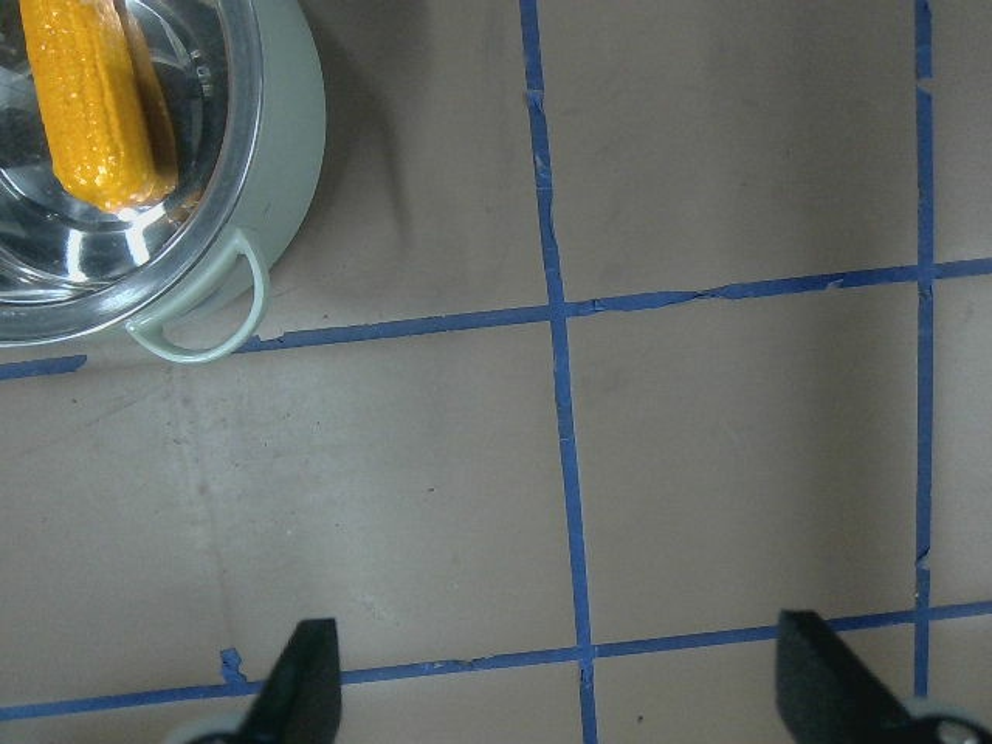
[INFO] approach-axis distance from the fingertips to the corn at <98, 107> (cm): 20
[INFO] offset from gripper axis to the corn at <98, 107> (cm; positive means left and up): (+21, +17)
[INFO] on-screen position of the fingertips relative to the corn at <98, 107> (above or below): below
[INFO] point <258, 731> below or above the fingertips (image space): below
